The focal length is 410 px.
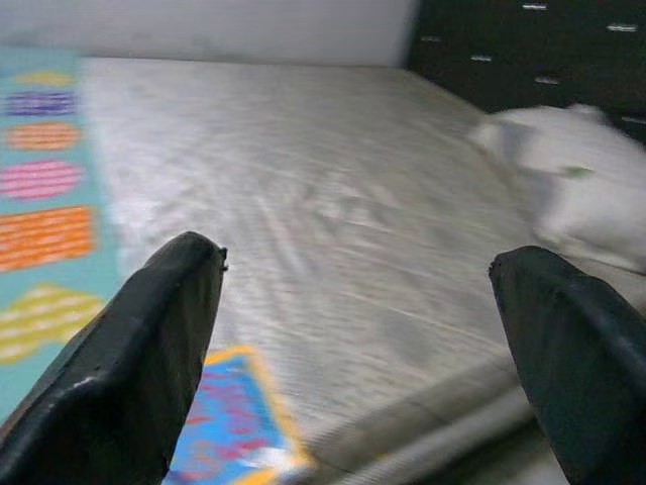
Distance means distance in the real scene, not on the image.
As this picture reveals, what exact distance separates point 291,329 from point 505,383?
0.968 feet

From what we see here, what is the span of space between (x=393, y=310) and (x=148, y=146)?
62.3 cm

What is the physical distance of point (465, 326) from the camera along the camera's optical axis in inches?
23.57

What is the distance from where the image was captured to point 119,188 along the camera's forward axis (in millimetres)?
735

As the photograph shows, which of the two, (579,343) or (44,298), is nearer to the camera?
(579,343)

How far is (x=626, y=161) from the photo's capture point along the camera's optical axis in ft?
2.708

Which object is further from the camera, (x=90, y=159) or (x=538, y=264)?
(x=90, y=159)

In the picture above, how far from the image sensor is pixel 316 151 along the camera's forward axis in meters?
0.981

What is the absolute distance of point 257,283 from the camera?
598 mm

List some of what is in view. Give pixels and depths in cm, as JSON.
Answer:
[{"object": "book", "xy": [227, 413], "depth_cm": 42.8}]

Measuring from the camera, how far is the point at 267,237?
0.686m

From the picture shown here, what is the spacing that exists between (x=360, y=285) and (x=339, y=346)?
0.123 meters

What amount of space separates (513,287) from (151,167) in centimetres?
82.3

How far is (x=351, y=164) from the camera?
3.142 ft

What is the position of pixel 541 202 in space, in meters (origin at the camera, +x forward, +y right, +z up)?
(0.864, 0.457, 0.075)

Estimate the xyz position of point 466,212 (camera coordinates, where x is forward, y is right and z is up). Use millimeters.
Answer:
(870, 301, 54)

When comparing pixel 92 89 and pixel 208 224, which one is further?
pixel 92 89

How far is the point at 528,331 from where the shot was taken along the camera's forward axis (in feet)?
0.288
